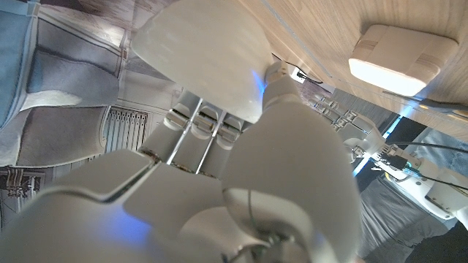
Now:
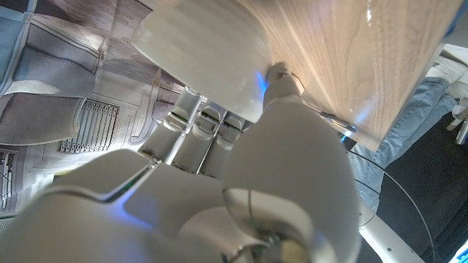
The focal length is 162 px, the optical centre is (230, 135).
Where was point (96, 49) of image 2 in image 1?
[117, 45]
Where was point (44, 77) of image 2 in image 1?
[62, 86]
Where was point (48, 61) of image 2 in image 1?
[65, 66]
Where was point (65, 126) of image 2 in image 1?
[91, 141]
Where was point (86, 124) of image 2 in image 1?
[113, 137]
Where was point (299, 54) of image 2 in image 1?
out of view
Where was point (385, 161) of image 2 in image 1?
out of view
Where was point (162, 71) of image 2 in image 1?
hidden
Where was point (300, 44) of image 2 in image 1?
out of view
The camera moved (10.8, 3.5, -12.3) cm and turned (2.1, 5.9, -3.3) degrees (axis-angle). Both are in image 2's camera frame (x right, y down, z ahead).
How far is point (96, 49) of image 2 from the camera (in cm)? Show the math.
Same point in image 1: (117, 45)
Lens distortion: small, but non-square pixels can throw off triangulation
Depth by eye ≈ 54.4 cm
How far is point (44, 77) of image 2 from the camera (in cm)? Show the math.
Same point in image 1: (62, 86)
Lens distortion: small, but non-square pixels can throw off triangulation
Depth by eye ≈ 48.9 cm
